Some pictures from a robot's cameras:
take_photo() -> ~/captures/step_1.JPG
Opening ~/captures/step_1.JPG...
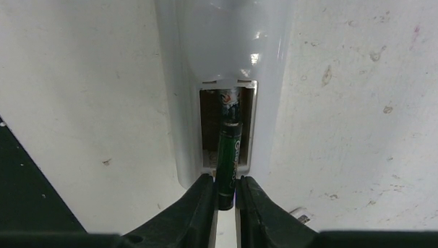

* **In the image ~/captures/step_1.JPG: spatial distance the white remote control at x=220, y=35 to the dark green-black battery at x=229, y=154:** 2 in
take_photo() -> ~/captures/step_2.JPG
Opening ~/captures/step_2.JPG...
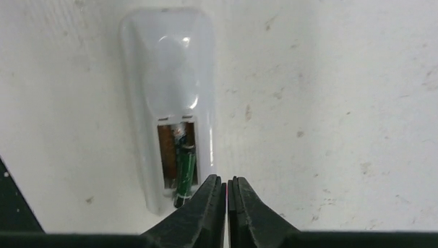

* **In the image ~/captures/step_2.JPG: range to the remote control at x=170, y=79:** 7 in
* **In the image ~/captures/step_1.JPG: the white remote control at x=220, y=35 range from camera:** 4 in
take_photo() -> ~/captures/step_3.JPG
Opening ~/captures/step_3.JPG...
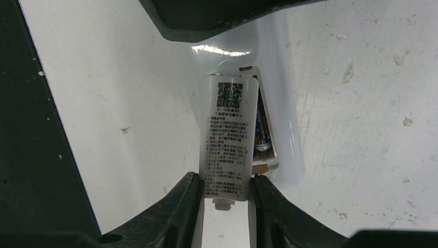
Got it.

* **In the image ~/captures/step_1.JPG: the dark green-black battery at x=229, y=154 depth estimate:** 5 in
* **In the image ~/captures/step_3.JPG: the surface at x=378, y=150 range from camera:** 7 in
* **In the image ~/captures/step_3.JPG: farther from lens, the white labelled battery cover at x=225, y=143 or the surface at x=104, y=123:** the surface at x=104, y=123
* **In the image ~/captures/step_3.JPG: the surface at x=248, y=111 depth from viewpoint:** 5 in
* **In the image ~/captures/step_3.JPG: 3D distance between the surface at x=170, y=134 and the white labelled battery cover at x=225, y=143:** 2 in
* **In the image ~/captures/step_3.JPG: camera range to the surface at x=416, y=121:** 6 in
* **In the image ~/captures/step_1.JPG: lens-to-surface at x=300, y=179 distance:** 8 in
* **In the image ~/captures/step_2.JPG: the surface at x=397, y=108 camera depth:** 9 in
